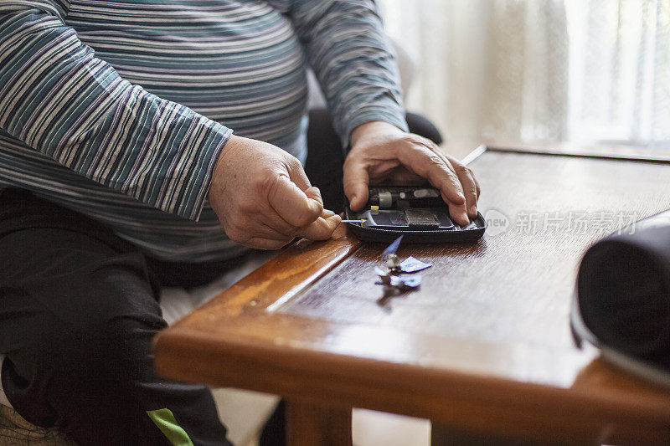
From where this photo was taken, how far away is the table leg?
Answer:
About 104.8 cm.
